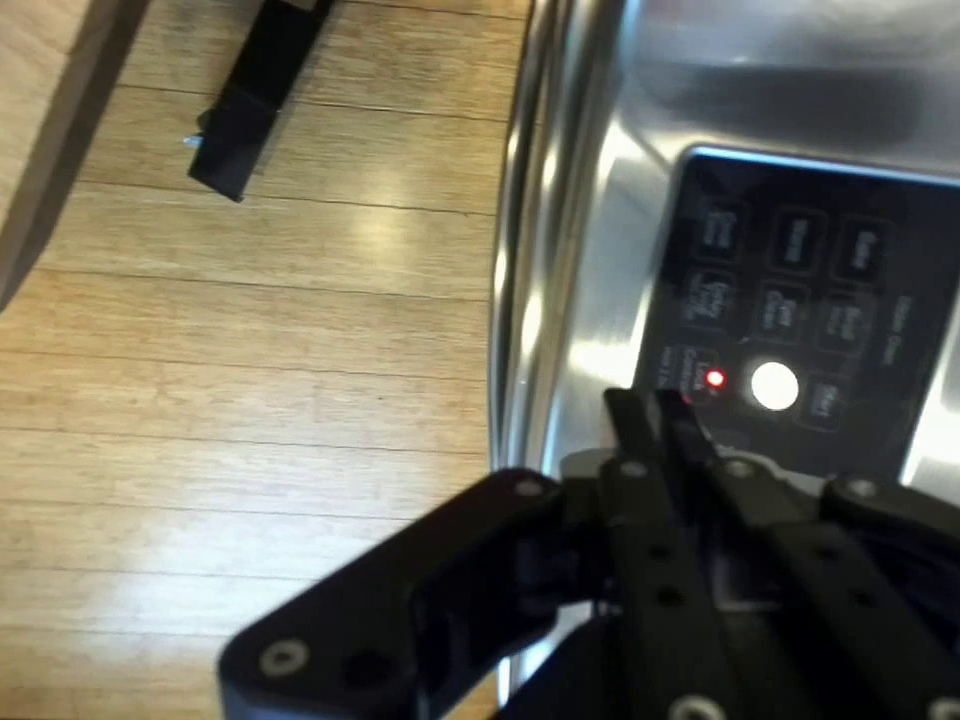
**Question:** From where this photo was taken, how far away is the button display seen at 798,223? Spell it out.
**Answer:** twenty-three centimetres

